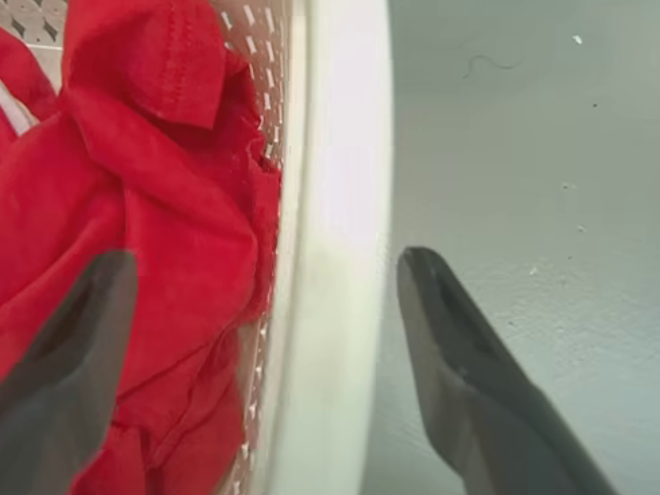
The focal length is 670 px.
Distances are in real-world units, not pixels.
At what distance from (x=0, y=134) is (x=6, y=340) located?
0.060 meters

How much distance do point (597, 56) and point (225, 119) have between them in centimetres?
14.8

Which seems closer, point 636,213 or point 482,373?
point 482,373

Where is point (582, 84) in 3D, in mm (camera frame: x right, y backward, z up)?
(93, -249, 60)

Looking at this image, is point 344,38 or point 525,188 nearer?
point 344,38

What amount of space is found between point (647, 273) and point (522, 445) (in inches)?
7.37

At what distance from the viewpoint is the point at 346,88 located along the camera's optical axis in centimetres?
7.6

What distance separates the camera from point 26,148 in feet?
0.585

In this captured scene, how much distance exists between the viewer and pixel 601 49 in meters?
0.252

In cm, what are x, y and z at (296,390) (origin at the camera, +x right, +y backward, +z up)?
(-0.4, -7.2, -1.6)

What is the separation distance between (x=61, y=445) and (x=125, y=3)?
0.124m

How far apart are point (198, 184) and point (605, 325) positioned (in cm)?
14.6

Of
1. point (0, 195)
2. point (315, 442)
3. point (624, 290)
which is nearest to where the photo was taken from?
point (315, 442)

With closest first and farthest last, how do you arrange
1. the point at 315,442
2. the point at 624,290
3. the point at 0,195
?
the point at 315,442
the point at 0,195
the point at 624,290

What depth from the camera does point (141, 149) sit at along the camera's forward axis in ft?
0.575

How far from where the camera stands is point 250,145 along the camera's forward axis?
0.188 m

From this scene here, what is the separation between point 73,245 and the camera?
174 mm

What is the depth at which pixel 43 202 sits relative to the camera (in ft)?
0.570

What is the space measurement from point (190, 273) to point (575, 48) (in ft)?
0.554

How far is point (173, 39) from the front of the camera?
17.1 centimetres

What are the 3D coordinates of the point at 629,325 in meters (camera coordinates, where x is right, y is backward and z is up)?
(0.102, -0.230, -0.026)

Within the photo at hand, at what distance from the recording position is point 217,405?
0.192 meters

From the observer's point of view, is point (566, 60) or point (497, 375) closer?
point (497, 375)
